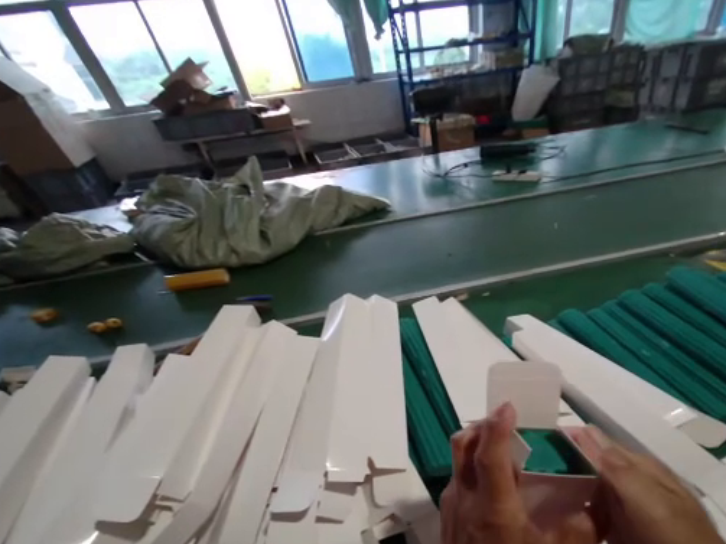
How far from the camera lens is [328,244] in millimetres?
1542

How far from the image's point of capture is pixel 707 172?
1722mm

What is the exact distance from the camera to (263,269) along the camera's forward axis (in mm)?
1421

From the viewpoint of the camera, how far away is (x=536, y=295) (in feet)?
3.10

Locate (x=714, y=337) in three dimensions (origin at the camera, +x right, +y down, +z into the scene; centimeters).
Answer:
(51.8, 12.3, 59.0)

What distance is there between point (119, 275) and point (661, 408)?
1.63 m

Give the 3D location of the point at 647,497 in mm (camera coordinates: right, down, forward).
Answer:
(140, 145, 181)

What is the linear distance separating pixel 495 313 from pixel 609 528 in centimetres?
71.4

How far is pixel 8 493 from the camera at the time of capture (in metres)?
0.47

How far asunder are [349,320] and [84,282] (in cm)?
128.7

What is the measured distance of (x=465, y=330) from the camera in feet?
2.23

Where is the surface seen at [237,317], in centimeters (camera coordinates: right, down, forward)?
(-17.9, 8.9, 65.2)

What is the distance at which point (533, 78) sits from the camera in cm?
681.9

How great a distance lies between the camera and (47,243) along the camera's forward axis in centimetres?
154.5

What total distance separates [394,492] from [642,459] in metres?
0.30

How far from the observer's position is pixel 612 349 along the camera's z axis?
0.65 m
